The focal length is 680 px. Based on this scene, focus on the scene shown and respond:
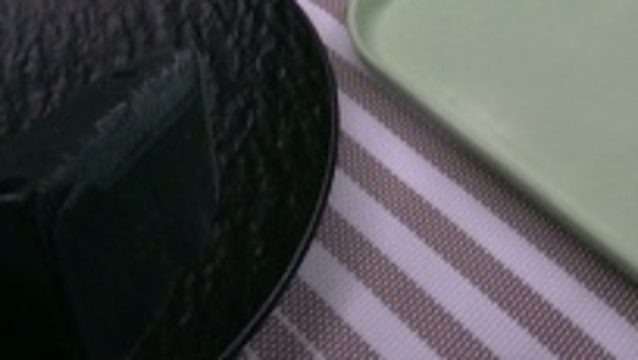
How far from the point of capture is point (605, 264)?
20.2 cm

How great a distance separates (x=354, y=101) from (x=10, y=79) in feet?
0.386

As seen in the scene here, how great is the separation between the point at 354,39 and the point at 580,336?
0.128 meters

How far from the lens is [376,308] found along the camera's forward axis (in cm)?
20.6

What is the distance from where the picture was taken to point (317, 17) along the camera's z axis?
0.271 meters

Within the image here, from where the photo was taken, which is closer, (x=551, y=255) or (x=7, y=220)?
(x=7, y=220)

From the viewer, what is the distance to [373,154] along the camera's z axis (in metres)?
0.236

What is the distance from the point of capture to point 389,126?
0.241 metres

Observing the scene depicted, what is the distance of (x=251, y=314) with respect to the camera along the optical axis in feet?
0.622

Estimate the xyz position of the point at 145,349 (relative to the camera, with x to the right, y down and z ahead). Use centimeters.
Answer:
(-4.4, 4.4, 19.6)

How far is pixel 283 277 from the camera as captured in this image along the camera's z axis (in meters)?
0.193

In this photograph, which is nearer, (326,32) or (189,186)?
(189,186)

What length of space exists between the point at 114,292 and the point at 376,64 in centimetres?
17.7

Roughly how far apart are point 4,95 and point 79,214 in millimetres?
201

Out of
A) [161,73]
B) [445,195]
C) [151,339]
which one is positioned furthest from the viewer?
[445,195]

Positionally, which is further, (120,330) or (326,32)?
(326,32)

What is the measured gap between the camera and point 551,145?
0.727 feet

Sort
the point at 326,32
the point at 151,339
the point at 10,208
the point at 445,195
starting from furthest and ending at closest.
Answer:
the point at 326,32, the point at 445,195, the point at 151,339, the point at 10,208

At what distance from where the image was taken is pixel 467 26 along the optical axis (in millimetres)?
253

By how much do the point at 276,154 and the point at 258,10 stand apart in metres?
0.061

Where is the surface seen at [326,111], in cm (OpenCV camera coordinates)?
(0.3, -2.2, 21.9)

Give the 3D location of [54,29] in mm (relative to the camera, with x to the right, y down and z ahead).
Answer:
(-93, -55, 264)
